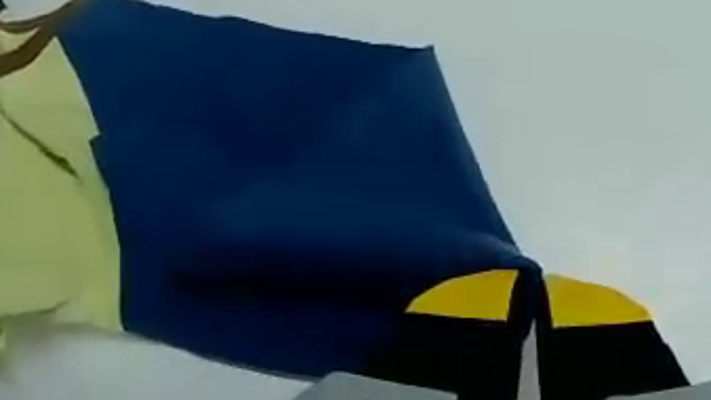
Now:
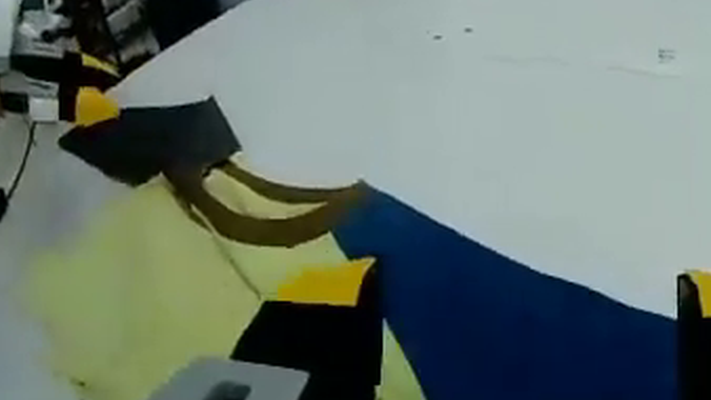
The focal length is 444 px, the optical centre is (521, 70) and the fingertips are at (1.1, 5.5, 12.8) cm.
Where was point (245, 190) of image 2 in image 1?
[2, 35]
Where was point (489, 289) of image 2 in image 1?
[204, 51]
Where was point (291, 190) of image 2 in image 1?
[34, 20]
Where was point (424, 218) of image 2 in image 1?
[140, 4]
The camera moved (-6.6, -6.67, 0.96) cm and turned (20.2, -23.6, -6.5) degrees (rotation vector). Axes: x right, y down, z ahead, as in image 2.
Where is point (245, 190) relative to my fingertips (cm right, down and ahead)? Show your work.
In image 1: (2, 35)
Lens distortion: too large to triangulate
Estimated depth: about 25.1 cm
Right of the camera: about -18.7 cm
Down from the camera: about 8.1 cm
From the fingertips = (right, down, depth) - fingertips = (-18.7, 8.1, 25.1) - (1.1, 5.5, 12.8) = (-19.8, 2.6, 12.3) cm
Would the fingertips close on that exact spot? no
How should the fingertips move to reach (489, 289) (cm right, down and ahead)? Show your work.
In image 1: (204, 51)
Lens distortion: too large to triangulate
Estimated depth: about 19.8 cm
Right of the camera: about -1.6 cm
Down from the camera: about 10.7 cm
From the fingertips = (right, down, depth) - fingertips = (-1.6, 10.7, 19.8) - (1.1, 5.5, 12.8) = (-2.7, 5.2, 7.0) cm
Would the fingertips close on that exact spot? no
